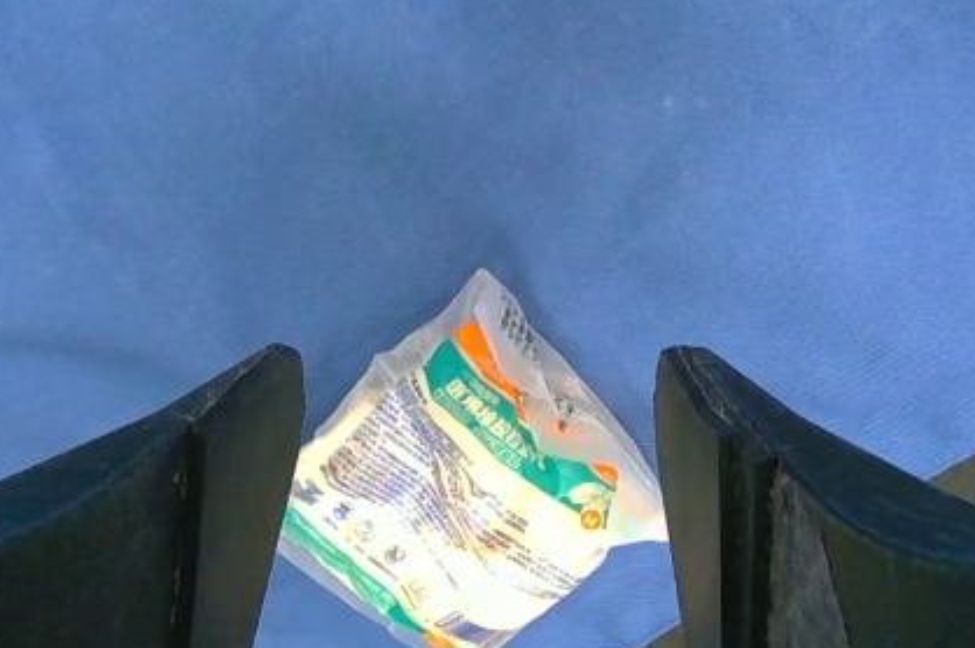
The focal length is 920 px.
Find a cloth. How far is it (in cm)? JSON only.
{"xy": [812, 33], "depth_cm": 19.3}
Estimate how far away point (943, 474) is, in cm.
25.3
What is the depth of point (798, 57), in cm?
19.6
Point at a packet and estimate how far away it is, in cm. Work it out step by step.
Location: (470, 483)
Endpoints: (361, 382), (549, 605)
Span in pixels = √((549 − 361)² + (605 − 382)²) = 292 px
True span ≈ 7.6 cm
Distance from the camera = focal length × true span ÷ span in pixels = 920 × 7.6 ÷ 292 = 23.9 cm
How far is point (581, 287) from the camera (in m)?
0.225
